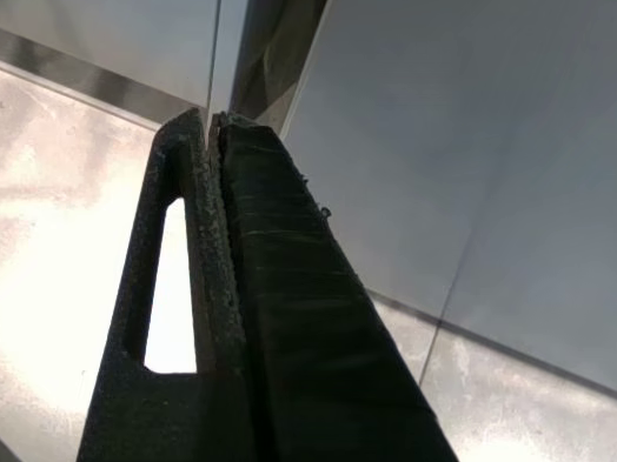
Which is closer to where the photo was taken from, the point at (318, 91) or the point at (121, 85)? point at (318, 91)
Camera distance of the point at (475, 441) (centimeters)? 78.0
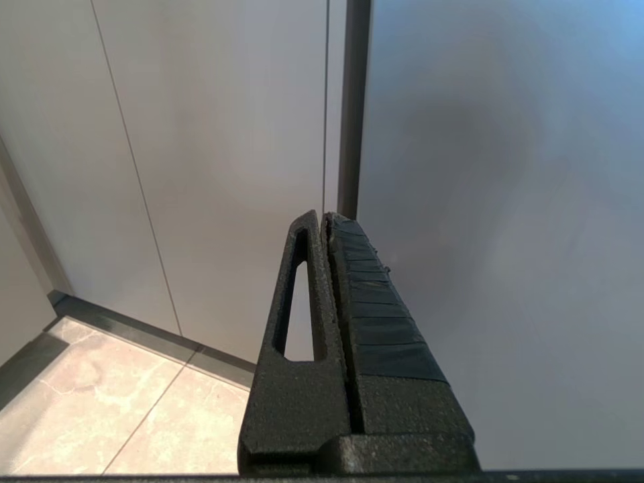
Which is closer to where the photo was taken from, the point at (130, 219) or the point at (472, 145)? point at (472, 145)
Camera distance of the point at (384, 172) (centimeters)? 42.0
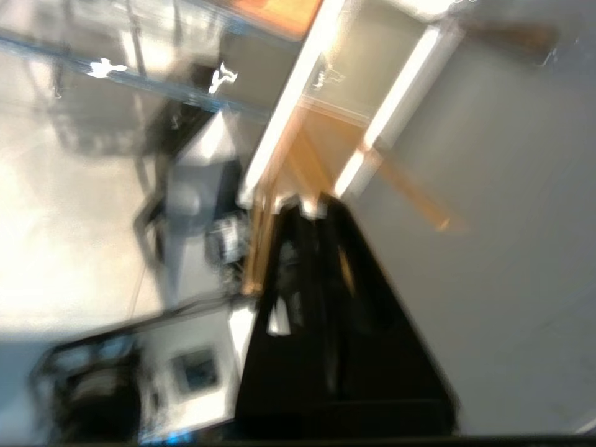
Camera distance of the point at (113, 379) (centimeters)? 41.0
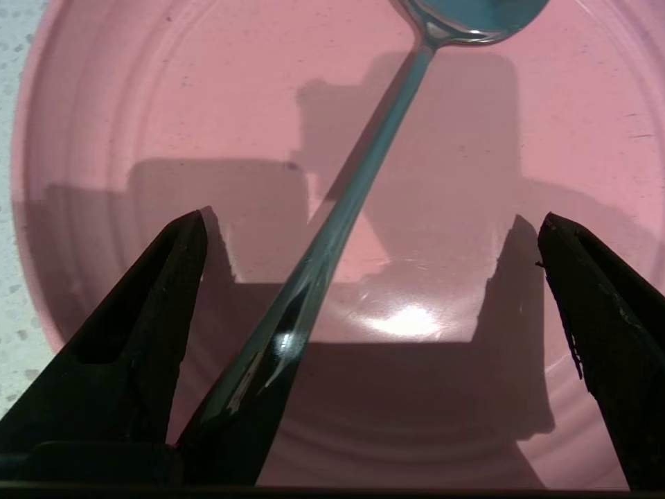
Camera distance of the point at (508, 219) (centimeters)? 14.4
